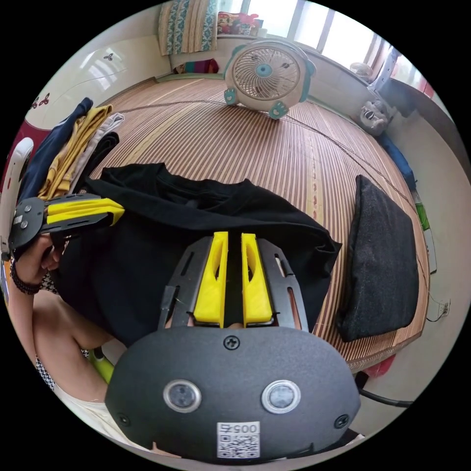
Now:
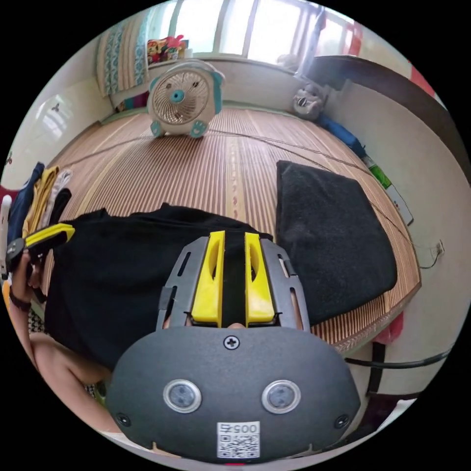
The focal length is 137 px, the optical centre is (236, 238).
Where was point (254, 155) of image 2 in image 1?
[331, 158]
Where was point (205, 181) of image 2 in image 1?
[287, 169]
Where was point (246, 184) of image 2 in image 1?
[325, 186]
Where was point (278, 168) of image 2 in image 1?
[358, 182]
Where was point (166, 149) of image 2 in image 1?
[241, 121]
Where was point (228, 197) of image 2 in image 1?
[309, 195]
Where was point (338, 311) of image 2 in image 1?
[373, 333]
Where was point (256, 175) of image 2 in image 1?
[334, 180]
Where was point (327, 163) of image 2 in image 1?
[387, 188]
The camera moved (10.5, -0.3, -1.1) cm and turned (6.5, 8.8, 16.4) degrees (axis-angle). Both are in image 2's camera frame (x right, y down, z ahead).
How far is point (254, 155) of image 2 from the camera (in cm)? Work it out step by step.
In image 1: (331, 158)
Lens distortion: too large to triangulate
Depth by eye ≈ 40.6 cm
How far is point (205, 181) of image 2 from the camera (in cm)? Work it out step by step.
In image 1: (287, 169)
Lens distortion: too large to triangulate
Depth by eye ≈ 32.5 cm
